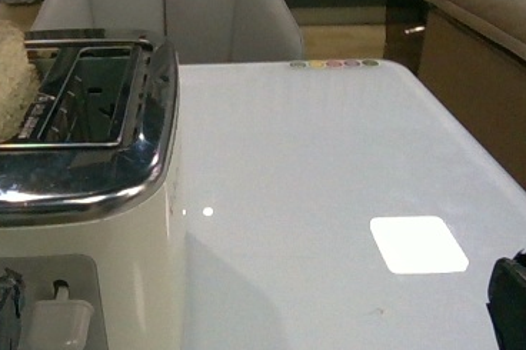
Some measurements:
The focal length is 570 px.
After a 3.9in push forward along its pointing axis, is the end effector still shy of the toaster? Yes or no?
Yes
The toaster right of the gripper? Yes or no?
No
